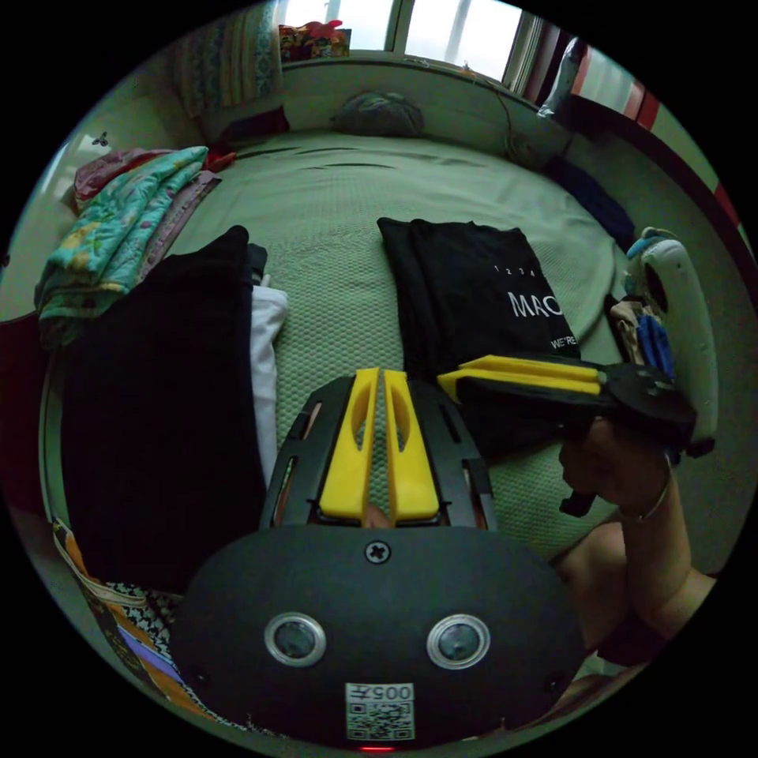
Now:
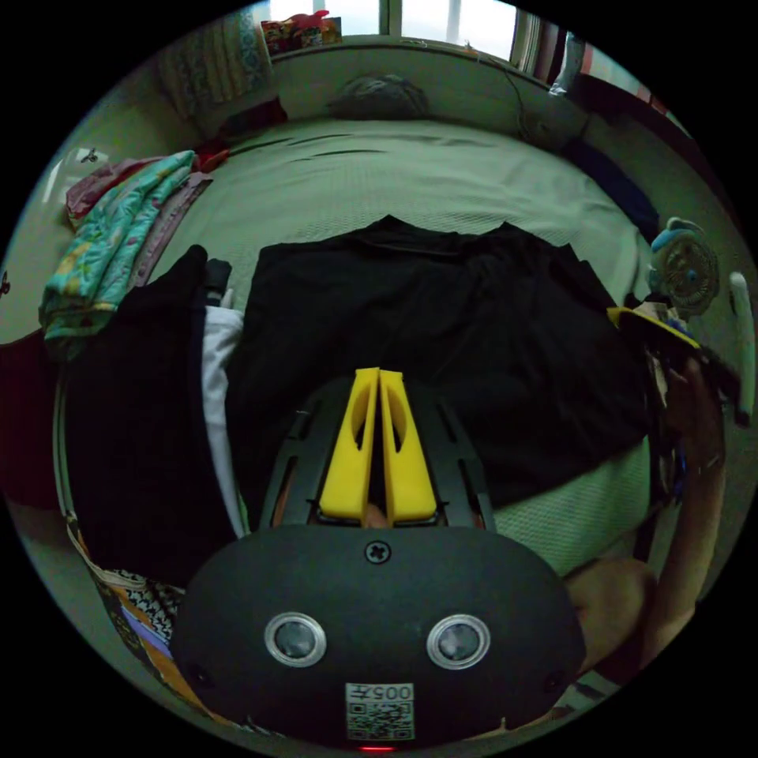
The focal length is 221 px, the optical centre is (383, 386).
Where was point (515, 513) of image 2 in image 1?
[539, 469]
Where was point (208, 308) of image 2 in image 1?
[253, 285]
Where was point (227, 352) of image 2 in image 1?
[275, 328]
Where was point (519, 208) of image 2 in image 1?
[512, 223]
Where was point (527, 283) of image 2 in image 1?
[523, 284]
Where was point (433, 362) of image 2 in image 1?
[461, 343]
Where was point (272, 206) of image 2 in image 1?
[292, 207]
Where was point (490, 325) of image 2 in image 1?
[501, 315]
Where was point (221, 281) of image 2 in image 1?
[260, 265]
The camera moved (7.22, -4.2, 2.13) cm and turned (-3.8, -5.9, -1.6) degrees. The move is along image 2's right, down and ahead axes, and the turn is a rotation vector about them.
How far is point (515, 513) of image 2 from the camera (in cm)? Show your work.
In image 1: (539, 469)
Lens distortion: too large to triangulate
Depth ~ 19.1 cm
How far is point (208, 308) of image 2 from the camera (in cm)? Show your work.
In image 1: (253, 285)
Lens distortion: too large to triangulate
Depth ~ 19.0 cm
